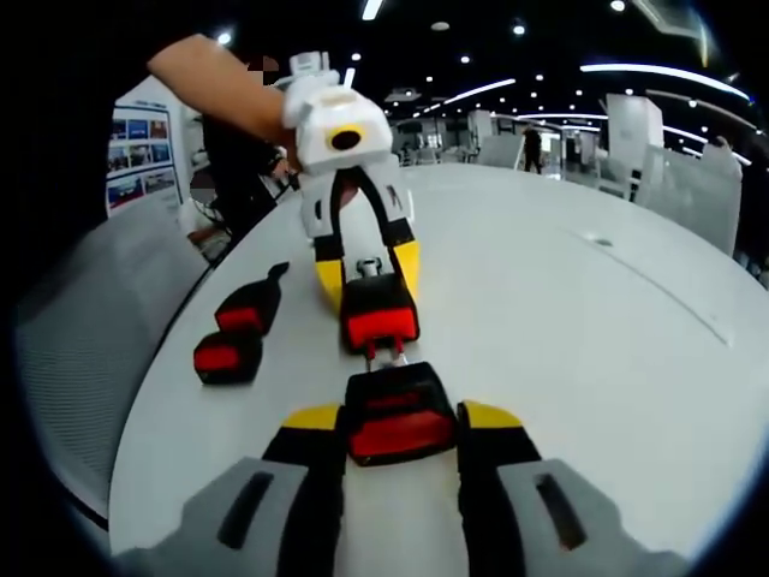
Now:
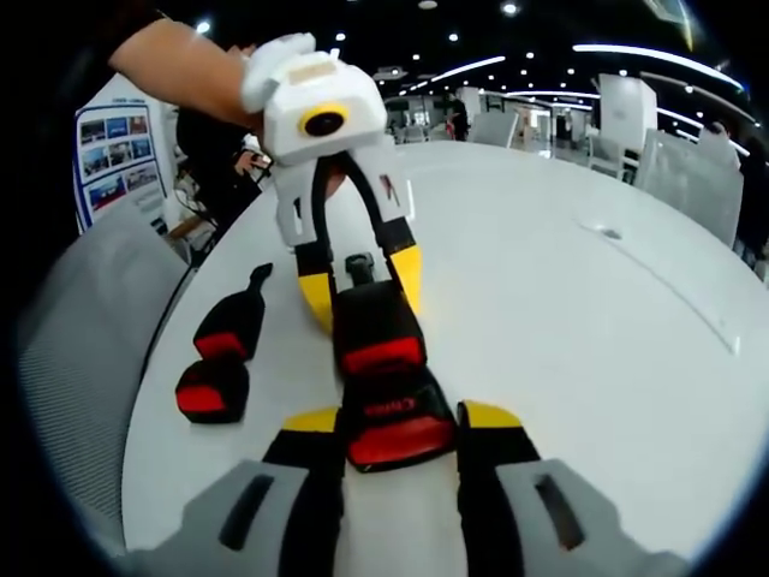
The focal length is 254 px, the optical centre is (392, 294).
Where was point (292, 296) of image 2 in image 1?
[307, 288]
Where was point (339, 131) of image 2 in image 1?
[356, 147]
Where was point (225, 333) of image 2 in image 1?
[245, 308]
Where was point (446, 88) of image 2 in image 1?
[458, 111]
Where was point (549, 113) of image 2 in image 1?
[559, 136]
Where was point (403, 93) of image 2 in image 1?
[416, 115]
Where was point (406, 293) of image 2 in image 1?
[406, 280]
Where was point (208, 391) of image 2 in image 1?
[226, 350]
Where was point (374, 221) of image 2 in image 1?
[381, 223]
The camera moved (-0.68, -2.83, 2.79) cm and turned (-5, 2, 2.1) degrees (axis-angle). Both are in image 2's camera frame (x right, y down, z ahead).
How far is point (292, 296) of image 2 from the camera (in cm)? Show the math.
Match in image 1: (307, 288)
Lens distortion: small
With the camera's turn undone = (307, 288) rotated by (5, -2, -2.1) degrees = (296, 269)
Disparity in y = 269 - 296 = -27 px
Pixels from centre = 269 - 294 = -25 px
Depth = (focal length × move down - pixels from centre × move ahead) / disparity = (254 × (-2.83) - (-25) × 2.79) / (-27) = (-718.82 - (-69.75)) / (-27) = -649.07 / (-27) = 24.0 cm
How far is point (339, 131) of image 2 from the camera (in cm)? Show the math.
Match in image 1: (356, 147)
Lens distortion: too large to triangulate
Depth ≈ 9.8 cm
